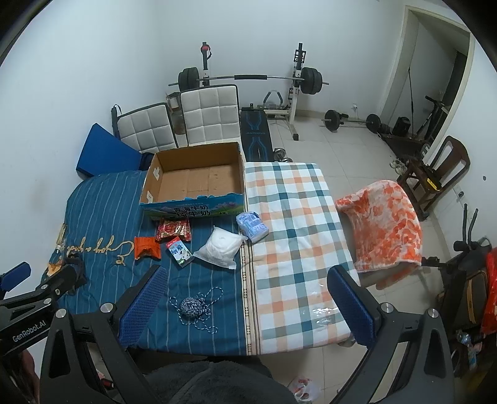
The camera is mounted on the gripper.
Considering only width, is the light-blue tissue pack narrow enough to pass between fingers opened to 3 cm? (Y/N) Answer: N.
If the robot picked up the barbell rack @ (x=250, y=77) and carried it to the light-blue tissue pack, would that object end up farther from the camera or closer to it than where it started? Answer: closer
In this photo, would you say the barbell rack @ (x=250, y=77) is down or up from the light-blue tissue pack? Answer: up
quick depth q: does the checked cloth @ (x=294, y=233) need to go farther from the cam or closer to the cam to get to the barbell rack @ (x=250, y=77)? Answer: farther
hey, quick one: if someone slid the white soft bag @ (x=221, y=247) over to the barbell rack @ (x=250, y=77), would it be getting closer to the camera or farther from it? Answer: farther
